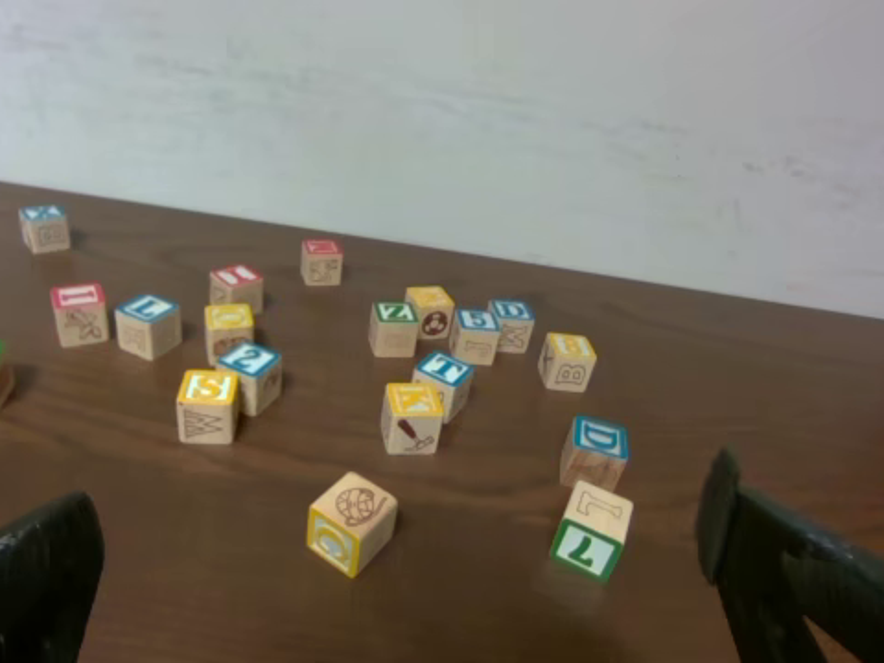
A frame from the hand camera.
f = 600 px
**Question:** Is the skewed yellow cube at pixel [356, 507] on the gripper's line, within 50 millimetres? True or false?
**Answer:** False

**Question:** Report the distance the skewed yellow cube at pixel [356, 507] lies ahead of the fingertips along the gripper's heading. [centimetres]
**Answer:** 14.2 centimetres

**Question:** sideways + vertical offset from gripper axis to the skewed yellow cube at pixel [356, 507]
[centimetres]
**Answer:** Left: 2.0 centimetres; down: 11.6 centimetres

